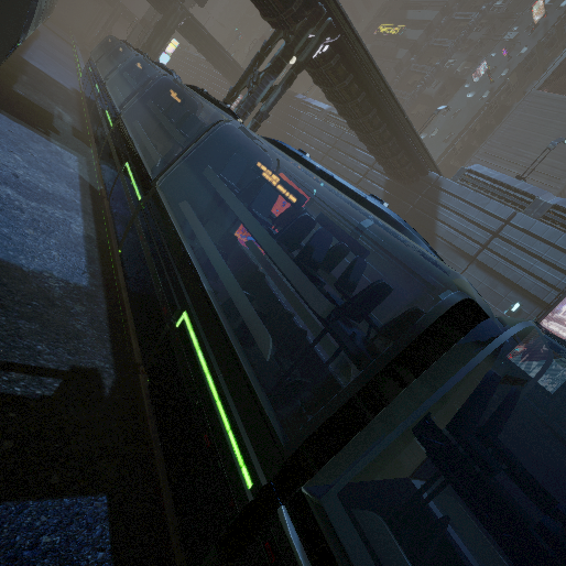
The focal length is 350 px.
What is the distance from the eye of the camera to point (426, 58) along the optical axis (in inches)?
1808

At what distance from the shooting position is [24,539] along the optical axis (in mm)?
4861

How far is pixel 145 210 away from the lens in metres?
9.55

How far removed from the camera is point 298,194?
5.82m

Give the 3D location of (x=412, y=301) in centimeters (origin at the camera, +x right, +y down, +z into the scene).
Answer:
(832, 111, 2224)

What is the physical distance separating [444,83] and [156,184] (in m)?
46.9

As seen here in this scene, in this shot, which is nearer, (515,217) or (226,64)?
(515,217)

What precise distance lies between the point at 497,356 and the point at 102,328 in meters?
14.1

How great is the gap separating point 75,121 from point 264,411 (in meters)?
26.2

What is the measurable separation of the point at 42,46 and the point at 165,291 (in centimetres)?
5000

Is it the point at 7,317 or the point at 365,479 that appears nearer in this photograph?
the point at 365,479

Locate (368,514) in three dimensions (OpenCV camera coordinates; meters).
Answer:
(0.83, 2.21, 3.46)

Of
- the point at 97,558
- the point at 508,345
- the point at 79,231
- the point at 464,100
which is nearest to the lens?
the point at 97,558

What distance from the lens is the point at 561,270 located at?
17.5 m

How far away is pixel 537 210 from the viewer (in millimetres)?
19414

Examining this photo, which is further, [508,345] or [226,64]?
[226,64]

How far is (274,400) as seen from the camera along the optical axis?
5.25 metres

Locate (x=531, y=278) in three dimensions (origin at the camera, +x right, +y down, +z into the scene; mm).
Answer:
(13302, -296, 18187)

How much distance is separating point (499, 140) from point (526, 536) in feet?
132

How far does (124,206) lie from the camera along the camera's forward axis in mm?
10844

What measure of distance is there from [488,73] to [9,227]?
45.9 m

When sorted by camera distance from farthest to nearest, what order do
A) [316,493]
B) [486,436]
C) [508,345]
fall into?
[508,345] > [486,436] > [316,493]

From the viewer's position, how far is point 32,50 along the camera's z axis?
3435 centimetres
